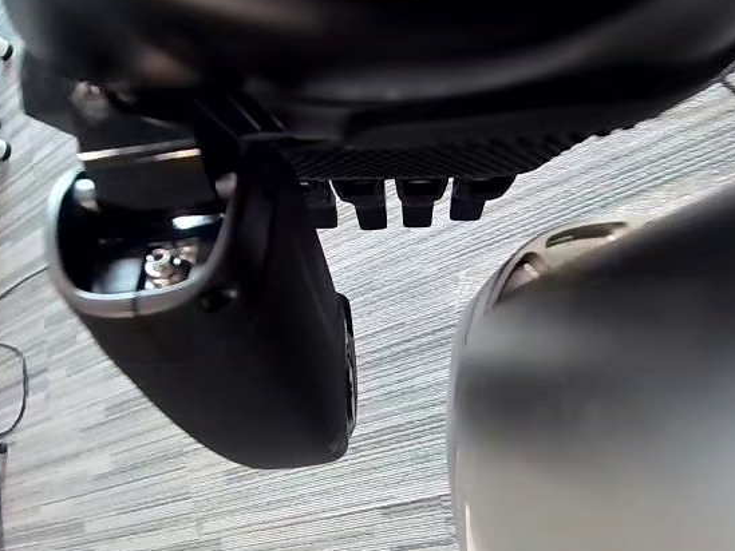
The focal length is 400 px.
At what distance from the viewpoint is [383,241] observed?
0.656 metres

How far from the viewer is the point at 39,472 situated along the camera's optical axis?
92.2 centimetres

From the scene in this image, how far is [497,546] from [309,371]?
0.195 ft

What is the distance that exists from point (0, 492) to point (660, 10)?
141.1cm

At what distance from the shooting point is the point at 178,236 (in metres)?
0.055

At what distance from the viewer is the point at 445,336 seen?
1.947 ft

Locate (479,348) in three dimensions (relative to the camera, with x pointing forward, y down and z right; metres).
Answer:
(0.092, 0.017, 0.026)

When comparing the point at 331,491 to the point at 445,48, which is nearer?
the point at 445,48

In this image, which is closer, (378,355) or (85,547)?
(378,355)

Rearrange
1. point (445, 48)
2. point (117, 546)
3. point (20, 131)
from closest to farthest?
point (445, 48), point (117, 546), point (20, 131)

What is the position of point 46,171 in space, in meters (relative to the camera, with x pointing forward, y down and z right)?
(1.065, -0.271, -0.839)

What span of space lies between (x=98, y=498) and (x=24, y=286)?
0.563 m

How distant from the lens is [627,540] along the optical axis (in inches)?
2.78

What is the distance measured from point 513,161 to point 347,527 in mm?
682

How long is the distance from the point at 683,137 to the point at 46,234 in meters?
0.656

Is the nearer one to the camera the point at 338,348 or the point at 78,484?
the point at 338,348

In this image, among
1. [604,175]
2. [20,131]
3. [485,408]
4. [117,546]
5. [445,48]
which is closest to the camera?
[445,48]

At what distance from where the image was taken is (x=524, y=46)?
0.137 feet

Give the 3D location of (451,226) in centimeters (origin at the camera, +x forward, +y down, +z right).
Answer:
(61.3, -7.5, 12.9)

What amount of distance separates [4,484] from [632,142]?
146.1 centimetres

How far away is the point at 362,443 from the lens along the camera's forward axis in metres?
0.626

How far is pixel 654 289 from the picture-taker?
0.210 ft

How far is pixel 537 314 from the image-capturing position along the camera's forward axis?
77 millimetres
